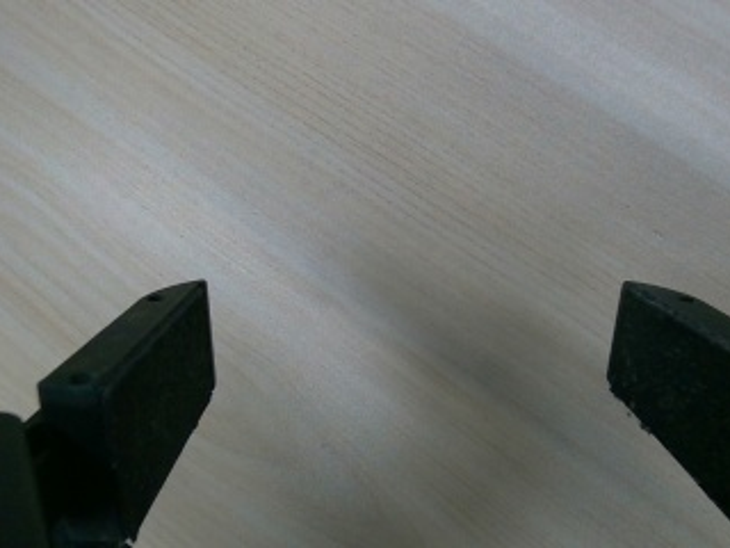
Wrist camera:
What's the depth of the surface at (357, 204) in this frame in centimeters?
14.1
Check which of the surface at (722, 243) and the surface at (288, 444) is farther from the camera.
surface at (288, 444)
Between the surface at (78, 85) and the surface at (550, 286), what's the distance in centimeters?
15.4
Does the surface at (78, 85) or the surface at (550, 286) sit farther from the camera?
surface at (78, 85)
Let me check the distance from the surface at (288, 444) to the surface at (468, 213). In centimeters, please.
8.7
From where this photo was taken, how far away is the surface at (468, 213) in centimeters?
13.5
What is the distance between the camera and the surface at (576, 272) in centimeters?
13.1
